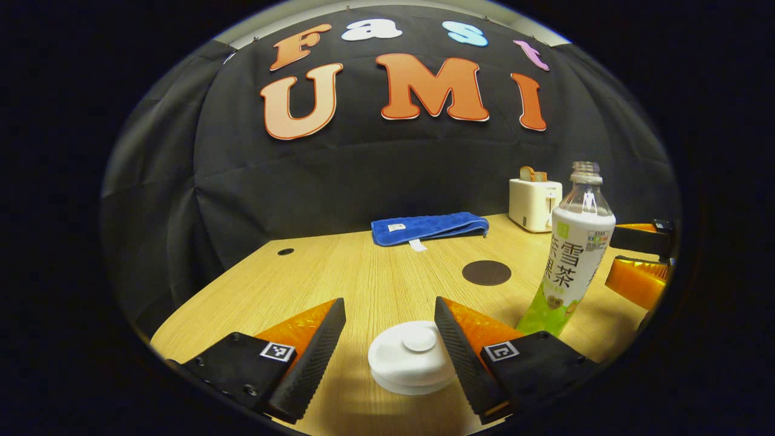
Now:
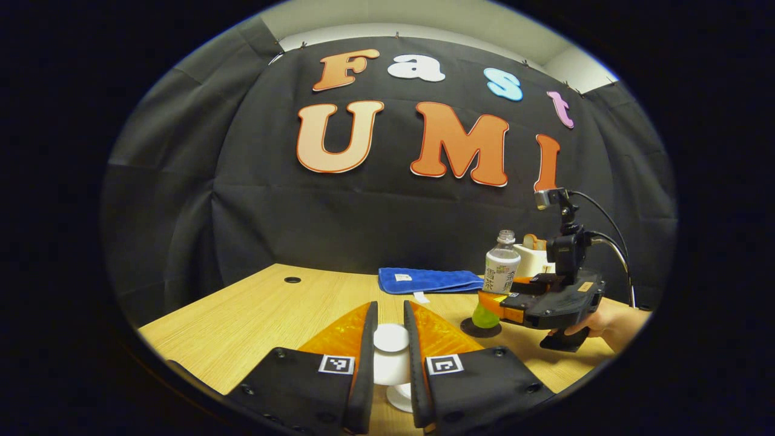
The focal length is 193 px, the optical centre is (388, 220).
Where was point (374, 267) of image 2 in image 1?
[367, 222]
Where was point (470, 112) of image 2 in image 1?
[434, 58]
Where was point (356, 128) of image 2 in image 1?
[318, 90]
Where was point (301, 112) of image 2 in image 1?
[263, 92]
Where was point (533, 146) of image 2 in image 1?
[510, 84]
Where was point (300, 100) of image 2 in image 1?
[259, 82]
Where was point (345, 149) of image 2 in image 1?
[311, 112]
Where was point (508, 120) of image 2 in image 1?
[477, 62]
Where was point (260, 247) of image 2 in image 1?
[252, 228]
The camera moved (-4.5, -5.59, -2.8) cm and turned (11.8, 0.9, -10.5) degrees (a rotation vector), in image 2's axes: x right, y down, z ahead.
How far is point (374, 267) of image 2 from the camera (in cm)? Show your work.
Match in image 1: (367, 222)
Lens distortion: small
With the camera's turn undone = (367, 222) rotated by (-11.8, -0.9, 10.5) degrees = (360, 258)
Disparity in x = 360 - 374 = -14 px
Pixels from centre = 360 - 388 = -28 px
Depth = (focal length * move right - pixels from centre * move ahead) / disparity = (193 * (-4.5) - (-28) * (-2.8)) / (-14) = (-868.5 - 78.4) / (-14) = -946.9 / (-14) = 67.6 cm
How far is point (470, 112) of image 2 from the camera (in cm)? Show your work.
Match in image 1: (434, 58)
Lens distortion: too large to triangulate
Depth by eye: about 56.4 cm
